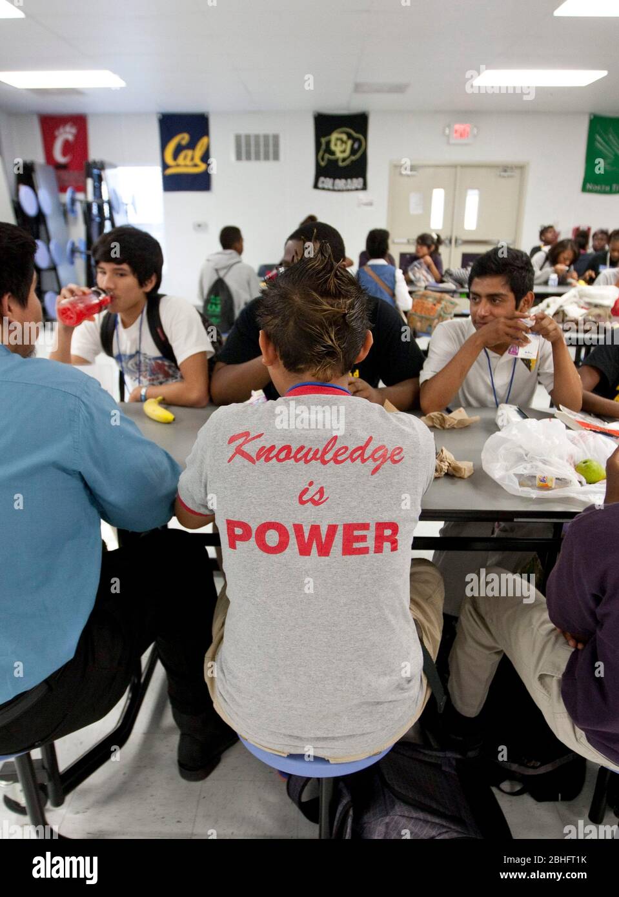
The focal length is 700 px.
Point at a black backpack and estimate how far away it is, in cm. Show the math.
Position in the image: (411, 798)
Edge pixels: (289, 795), (497, 802)
Size in the image = √((497 − 289)² + (802 − 795)²) = 208 px
Real size ≈ 42.4 cm
Depth = focal length × real size / size in the image = 700 × 42.4 / 208 = 142.7 cm
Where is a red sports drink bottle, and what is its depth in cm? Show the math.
Position in the image: (82, 307)
Edge pixels: (59, 317), (110, 296)
Size in the image = √((110 − 59)² + (317 − 296)²) = 55 px
Real size ≈ 14.5 cm
Depth = focal length × real size / size in the image = 700 × 14.5 / 55 = 184.5 cm
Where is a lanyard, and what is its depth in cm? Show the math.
Position in the image: (138, 350)
Edge pixels: (126, 386), (144, 305)
Size in the image = √((144 − 126)² + (386 − 305)²) = 83 px
Real size ≈ 25.4 cm
Depth = focal length × real size / size in the image = 700 × 25.4 / 83 = 214.2 cm
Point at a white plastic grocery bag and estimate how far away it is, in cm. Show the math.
Position in the image: (545, 459)
Edge pixels: (482, 450), (604, 464)
Size in the image = √((604 − 482)² + (464 − 450)²) = 123 px
Real size ≈ 26.7 cm
Depth = focal length × real size / size in the image = 700 × 26.7 / 123 = 152.0 cm
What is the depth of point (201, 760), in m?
1.626
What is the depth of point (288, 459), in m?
1.040
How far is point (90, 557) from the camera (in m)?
1.271
